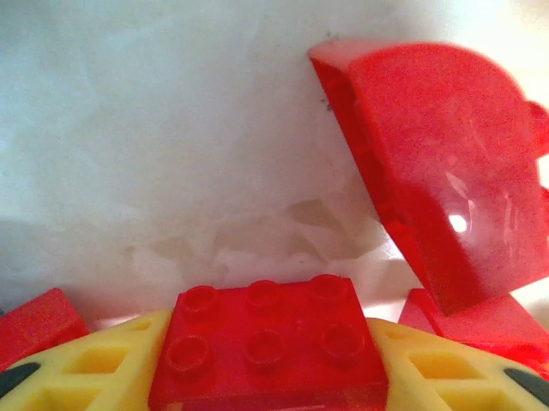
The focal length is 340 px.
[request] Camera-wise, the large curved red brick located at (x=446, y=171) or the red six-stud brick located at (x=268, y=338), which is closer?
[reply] Pretty sure it's the large curved red brick.
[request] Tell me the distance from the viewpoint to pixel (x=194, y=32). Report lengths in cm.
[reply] I'd say 6.4 cm.
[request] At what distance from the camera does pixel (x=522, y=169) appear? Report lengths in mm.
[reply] Roughly 46 mm.
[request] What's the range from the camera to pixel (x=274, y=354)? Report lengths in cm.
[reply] 6.9 cm.
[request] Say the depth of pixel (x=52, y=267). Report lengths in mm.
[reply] It's roughly 88 mm from the lens.
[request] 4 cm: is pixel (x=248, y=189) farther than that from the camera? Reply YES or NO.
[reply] YES.
